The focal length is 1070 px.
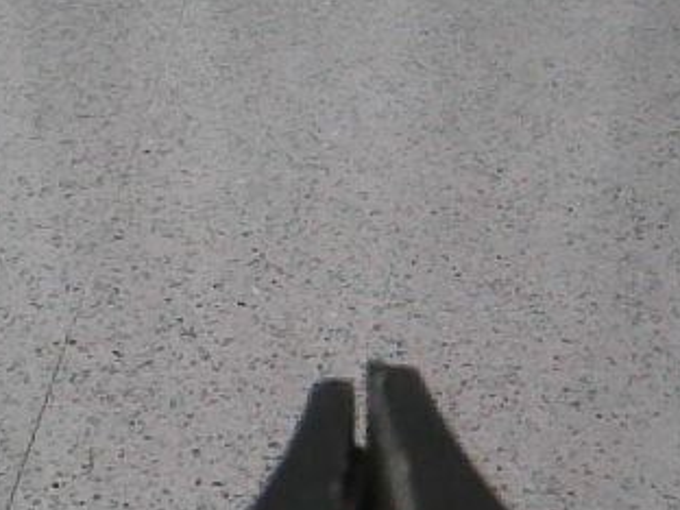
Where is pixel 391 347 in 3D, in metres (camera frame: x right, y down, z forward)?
(0.019, 0.033, 0.393)

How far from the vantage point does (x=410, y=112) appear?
0.526m

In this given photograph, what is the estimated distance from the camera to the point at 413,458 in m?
0.095

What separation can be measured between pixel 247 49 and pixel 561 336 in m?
0.256

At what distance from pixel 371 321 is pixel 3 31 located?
0.970 ft

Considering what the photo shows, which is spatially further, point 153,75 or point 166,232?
point 153,75

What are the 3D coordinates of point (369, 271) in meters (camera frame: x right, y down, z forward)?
(0.012, 0.006, 0.427)

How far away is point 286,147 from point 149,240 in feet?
0.300

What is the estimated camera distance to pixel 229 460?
1.145 ft

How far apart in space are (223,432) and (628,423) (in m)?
0.136

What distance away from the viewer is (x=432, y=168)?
0.486 metres

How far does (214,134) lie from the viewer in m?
0.502

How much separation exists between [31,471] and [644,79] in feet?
1.230

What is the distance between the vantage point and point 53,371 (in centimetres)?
37.6

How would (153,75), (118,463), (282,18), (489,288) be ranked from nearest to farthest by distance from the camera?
(118,463), (489,288), (153,75), (282,18)

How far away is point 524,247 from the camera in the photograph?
0.442 meters

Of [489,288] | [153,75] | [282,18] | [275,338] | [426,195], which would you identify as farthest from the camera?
[282,18]

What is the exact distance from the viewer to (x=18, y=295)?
406mm

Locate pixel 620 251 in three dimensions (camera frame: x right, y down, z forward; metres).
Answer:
(0.116, -0.002, 0.444)

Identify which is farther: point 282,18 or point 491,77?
point 282,18

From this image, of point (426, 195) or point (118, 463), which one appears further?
point (426, 195)

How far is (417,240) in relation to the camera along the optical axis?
0.443 metres

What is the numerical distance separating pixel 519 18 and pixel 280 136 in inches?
7.58
